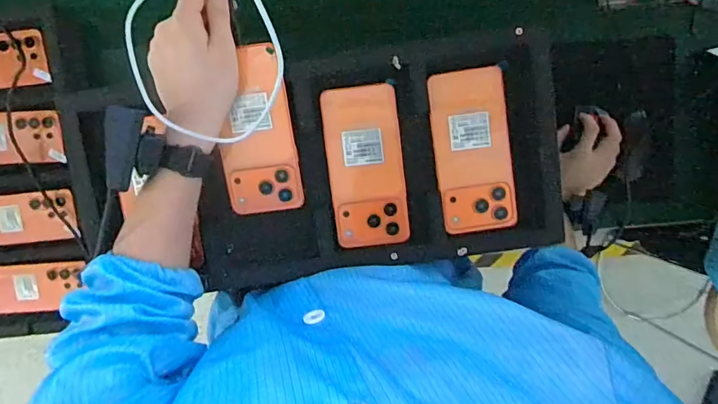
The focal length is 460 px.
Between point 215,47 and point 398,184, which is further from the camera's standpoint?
point 398,184

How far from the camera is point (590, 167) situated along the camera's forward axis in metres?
0.646

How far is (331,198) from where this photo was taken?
47.3 cm

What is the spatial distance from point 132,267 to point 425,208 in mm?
276

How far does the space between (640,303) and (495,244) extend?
3.694ft

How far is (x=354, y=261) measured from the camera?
18.56 inches

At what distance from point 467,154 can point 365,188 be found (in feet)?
0.355

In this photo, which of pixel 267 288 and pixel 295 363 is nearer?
pixel 295 363

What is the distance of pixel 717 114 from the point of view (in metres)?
0.686

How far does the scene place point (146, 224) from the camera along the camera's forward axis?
0.395 meters

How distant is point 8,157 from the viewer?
2.227 feet

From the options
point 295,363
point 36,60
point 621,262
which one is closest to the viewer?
point 295,363

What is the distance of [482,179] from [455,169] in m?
0.030

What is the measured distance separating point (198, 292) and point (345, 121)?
21.9cm

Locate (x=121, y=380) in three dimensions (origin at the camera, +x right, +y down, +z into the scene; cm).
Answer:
(-17.8, 13.4, 34.2)

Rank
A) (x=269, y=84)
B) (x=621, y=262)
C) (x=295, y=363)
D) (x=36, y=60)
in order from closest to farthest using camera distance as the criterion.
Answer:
(x=295, y=363), (x=269, y=84), (x=36, y=60), (x=621, y=262)

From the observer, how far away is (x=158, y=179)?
1.314 ft

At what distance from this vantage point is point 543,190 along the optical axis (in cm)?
45.8

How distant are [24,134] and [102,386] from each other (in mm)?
508

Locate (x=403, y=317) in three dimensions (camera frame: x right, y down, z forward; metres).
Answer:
(0.038, 0.099, 0.395)

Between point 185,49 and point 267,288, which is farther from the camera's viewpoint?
point 267,288

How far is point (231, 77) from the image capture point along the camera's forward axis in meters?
0.415

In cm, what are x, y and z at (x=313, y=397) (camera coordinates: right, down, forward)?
(-2.9, 12.3, 28.6)
